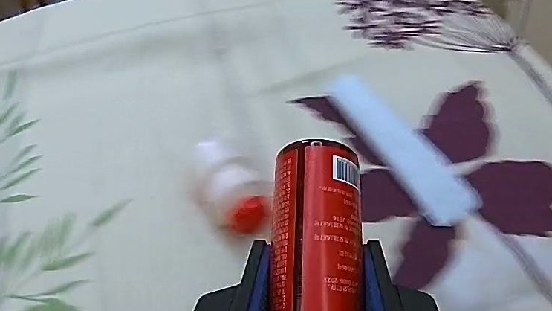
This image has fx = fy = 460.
Input: Would a person facing the camera need to reach to their right to get the flat white strip?
Output: no
Input: With x set to the small white bottle @ (x=228, y=187)'s center column, would img[:, x:] contain the flat white strip's center?
Output: yes
